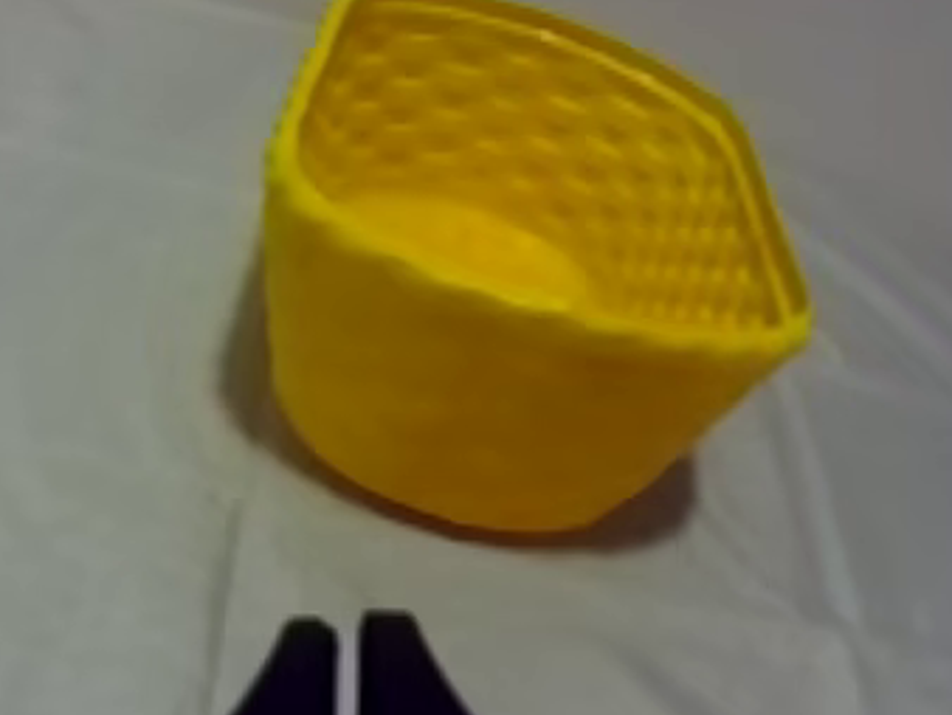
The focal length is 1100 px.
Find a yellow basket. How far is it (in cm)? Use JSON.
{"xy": [592, 260], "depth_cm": 48.9}
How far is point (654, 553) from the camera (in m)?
0.384
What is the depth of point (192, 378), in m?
0.384
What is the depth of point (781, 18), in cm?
61.0
